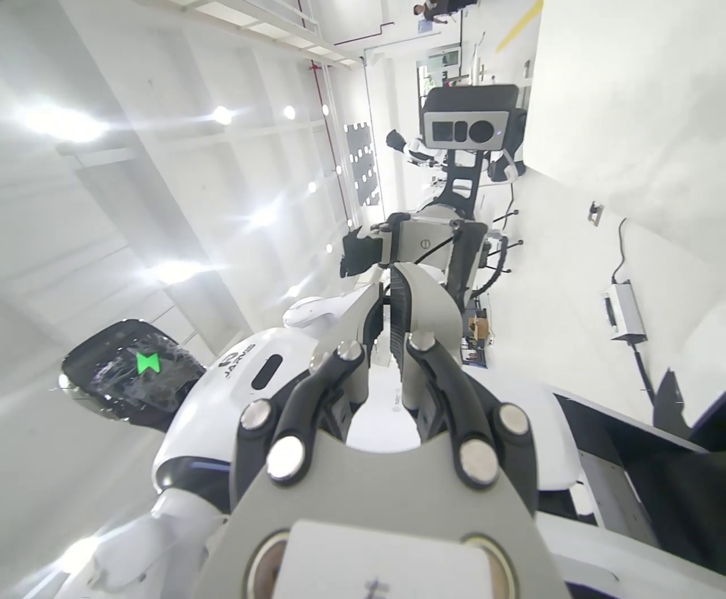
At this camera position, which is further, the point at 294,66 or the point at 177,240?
the point at 294,66

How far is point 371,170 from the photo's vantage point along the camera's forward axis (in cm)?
676.6

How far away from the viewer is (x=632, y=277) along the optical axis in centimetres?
118.9

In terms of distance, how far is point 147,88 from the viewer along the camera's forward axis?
3.315m

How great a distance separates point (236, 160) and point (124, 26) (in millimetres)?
1766

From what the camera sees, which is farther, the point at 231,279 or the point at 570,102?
the point at 231,279

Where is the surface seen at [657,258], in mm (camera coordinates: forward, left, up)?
(1051, -1130, 89)

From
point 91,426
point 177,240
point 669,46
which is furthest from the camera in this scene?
point 177,240

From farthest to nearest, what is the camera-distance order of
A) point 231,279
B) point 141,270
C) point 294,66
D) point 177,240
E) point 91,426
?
1. point 294,66
2. point 231,279
3. point 177,240
4. point 141,270
5. point 91,426

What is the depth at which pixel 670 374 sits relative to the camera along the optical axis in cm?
58.8

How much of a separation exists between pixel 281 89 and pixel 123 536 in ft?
21.525

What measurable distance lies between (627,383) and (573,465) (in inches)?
54.04

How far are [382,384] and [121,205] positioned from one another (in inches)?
176.28

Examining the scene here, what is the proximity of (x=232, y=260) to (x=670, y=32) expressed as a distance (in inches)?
197.16

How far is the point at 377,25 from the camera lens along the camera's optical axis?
5.363 m

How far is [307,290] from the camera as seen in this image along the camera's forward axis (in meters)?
5.957

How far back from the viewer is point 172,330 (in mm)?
3828

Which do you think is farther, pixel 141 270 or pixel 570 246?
pixel 141 270

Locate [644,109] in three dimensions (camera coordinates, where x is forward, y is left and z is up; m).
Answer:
(0.234, -0.241, 0.158)

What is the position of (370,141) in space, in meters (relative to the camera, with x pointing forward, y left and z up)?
(6.509, 0.384, 3.588)

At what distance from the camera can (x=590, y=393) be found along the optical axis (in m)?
1.562

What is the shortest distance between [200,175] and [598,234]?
4.882 m

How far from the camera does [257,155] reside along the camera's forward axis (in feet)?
15.232
